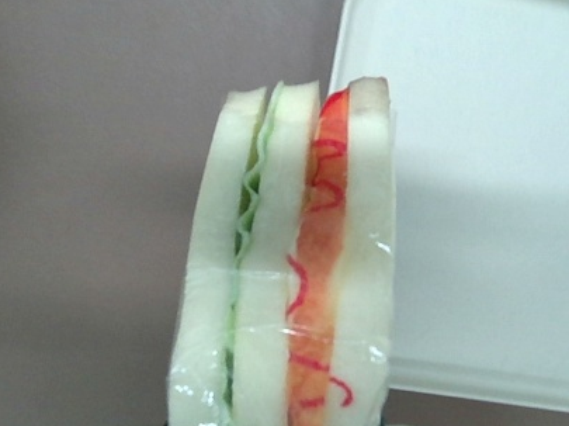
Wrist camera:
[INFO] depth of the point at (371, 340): 117 millimetres.
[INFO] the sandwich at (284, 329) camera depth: 119 millimetres.
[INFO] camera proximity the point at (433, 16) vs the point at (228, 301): The point at (228, 301).
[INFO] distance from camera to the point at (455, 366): 368 millimetres.
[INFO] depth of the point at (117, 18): 323 millimetres.
